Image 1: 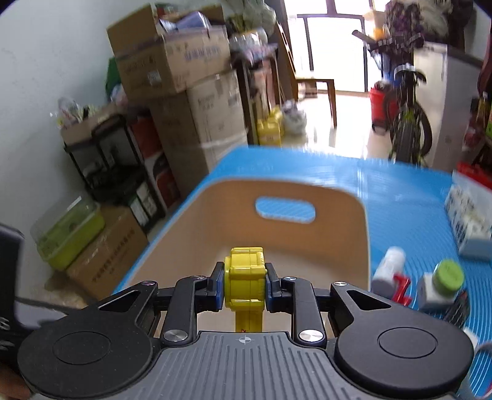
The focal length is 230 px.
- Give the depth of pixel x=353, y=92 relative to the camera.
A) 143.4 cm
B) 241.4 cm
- B
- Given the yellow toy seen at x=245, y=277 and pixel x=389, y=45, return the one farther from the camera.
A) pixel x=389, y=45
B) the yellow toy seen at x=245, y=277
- A
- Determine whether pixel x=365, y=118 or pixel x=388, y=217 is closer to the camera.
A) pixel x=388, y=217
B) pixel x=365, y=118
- A
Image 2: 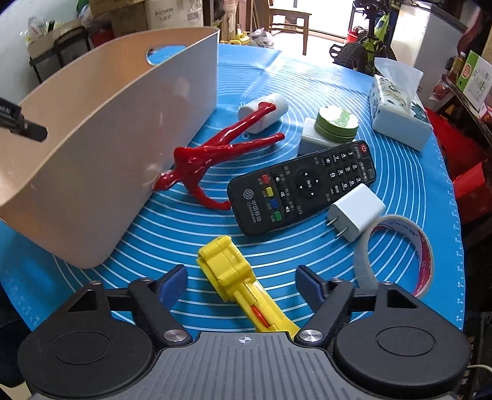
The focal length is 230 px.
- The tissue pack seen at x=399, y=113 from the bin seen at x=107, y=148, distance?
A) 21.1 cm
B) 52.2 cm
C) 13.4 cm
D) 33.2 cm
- D
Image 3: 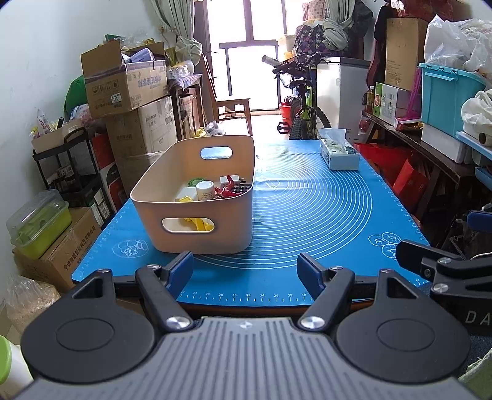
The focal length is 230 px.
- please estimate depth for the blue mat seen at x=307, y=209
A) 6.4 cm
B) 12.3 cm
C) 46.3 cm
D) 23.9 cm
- C
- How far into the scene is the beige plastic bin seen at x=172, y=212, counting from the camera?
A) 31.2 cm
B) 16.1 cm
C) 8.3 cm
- A
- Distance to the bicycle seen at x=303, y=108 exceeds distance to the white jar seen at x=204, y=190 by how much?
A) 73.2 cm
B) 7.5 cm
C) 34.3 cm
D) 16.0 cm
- A
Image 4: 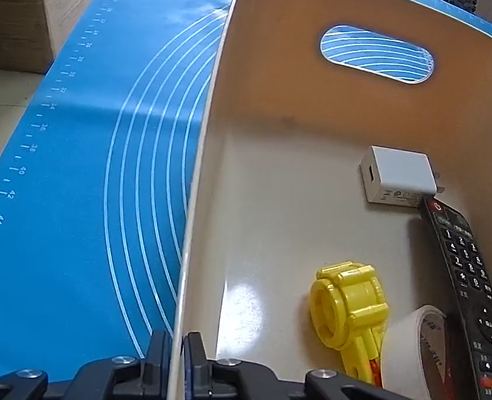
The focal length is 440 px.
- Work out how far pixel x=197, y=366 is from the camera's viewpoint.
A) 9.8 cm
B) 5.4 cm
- A
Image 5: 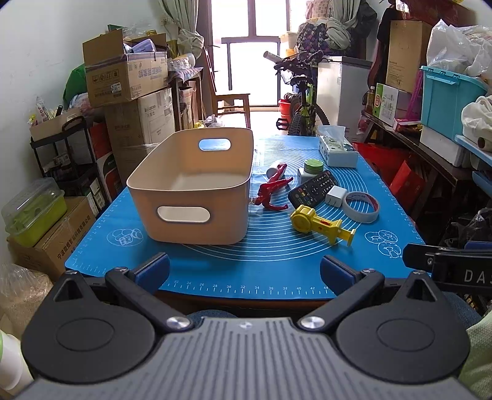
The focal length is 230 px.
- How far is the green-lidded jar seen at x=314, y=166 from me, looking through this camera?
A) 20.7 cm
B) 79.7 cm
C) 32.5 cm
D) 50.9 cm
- D
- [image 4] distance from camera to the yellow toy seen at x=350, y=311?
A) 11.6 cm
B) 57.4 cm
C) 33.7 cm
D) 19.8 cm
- D
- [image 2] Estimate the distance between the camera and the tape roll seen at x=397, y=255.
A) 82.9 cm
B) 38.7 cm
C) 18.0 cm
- C
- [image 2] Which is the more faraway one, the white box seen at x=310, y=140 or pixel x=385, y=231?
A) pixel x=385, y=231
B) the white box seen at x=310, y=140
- B
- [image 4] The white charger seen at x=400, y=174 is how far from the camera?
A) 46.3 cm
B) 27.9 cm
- B
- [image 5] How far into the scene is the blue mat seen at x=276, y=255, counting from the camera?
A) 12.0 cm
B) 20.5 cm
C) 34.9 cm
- C
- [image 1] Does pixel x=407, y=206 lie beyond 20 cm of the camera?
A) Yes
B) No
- A
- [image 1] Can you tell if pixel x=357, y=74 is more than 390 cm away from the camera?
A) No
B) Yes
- A
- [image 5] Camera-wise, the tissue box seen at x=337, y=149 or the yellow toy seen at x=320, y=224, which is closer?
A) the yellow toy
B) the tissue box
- A
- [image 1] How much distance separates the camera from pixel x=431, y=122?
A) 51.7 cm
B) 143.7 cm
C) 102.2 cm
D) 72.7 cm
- C
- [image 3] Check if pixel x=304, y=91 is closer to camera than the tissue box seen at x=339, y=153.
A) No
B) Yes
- A
